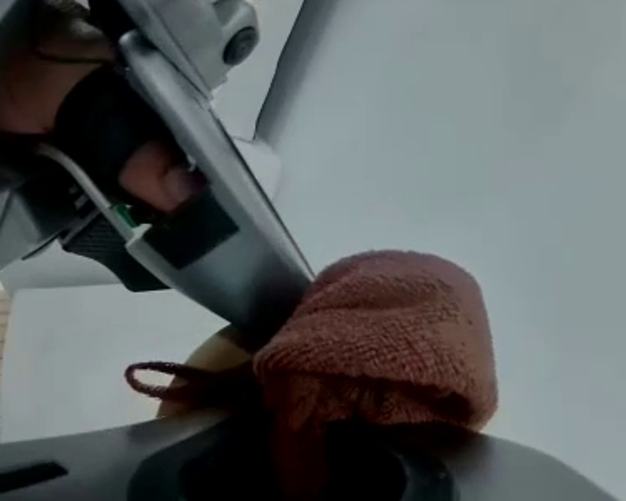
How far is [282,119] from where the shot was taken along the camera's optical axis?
45.5cm

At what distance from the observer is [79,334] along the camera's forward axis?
265mm

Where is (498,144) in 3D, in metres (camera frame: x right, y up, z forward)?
(0.174, 0.102, 0.203)

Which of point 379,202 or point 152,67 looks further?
point 379,202

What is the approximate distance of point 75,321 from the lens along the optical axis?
271 mm

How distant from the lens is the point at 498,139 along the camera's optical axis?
0.20 metres

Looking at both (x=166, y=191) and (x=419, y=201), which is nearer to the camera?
(x=166, y=191)

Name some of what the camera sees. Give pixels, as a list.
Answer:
- bowl (191, 353)
- cloth (388, 346)

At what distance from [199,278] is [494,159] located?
265 millimetres

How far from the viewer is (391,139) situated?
0.29 meters

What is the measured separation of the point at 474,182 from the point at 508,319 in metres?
0.13

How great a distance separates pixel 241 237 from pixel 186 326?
380 mm

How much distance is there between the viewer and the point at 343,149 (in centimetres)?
34.9

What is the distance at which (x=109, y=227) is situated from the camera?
83mm

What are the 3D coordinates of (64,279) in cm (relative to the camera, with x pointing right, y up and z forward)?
(-41.6, -4.1, 31.1)

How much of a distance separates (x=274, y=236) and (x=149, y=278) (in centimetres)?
7.2

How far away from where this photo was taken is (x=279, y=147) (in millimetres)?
460
